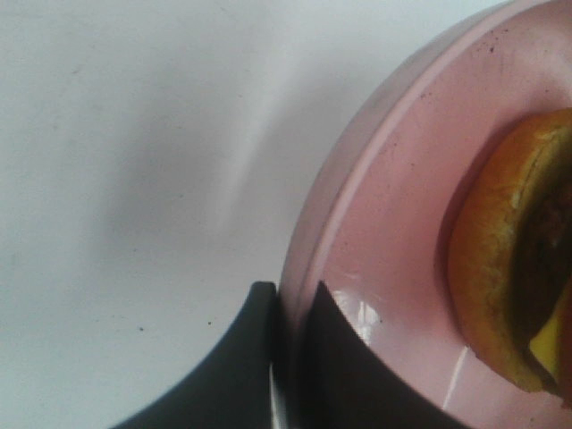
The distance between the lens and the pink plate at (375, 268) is 137 millimetres.
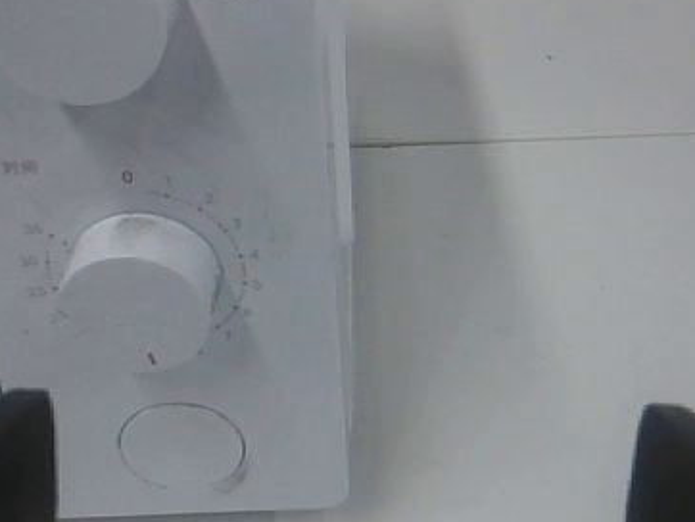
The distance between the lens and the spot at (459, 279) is 410 millimetres.
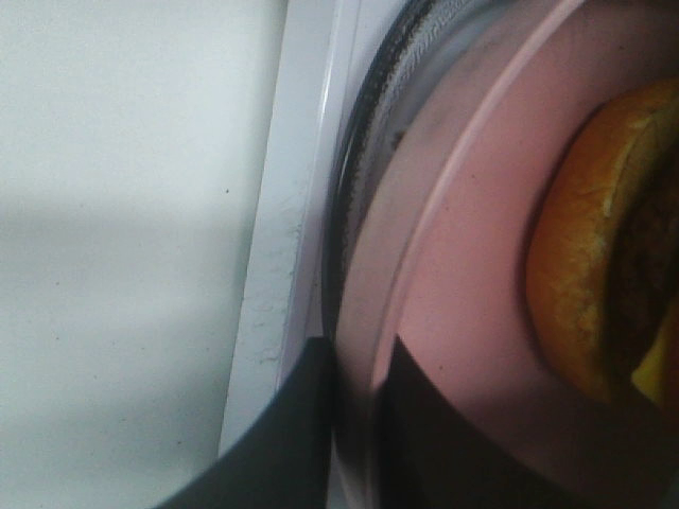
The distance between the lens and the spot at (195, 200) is 191 millimetres.
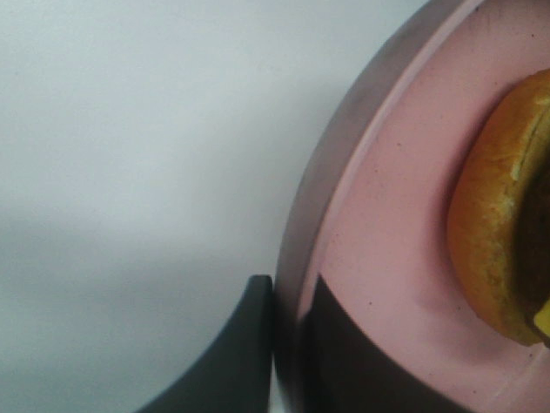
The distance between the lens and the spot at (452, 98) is 128 millimetres.
